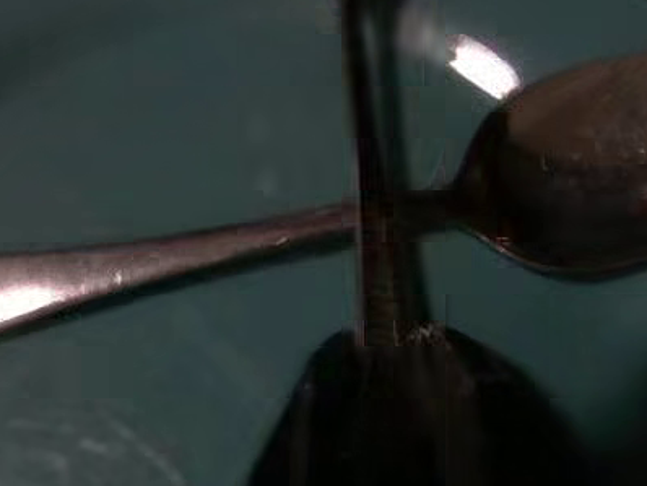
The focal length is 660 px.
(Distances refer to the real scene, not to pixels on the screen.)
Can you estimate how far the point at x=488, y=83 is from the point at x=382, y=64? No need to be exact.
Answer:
20 millimeters
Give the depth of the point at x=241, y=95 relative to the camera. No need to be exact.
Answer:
128 millimeters
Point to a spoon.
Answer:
x=311, y=226
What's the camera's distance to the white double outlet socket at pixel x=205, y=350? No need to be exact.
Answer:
I don't see any white double outlet socket in this image.
